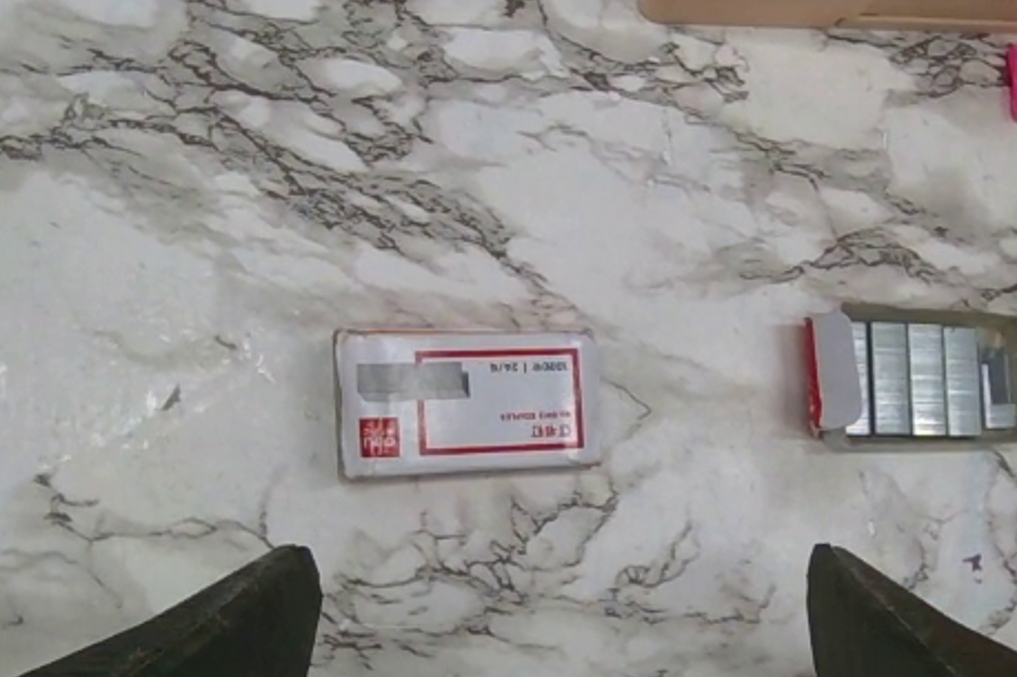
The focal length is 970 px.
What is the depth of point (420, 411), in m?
0.246
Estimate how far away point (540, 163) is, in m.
0.276
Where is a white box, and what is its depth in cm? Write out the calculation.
Location: (456, 400)
Edges: (340, 405), (593, 405)
Size in the image = 593 - 340 = 253 px
Physical size ≈ 6.5 cm
Distance from the camera = focal length × physical size / size in the image = 970 × 6.5 / 253 = 24.9 cm
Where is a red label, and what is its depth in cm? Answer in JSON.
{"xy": [378, 425], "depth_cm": 24.3}
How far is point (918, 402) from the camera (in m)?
0.295
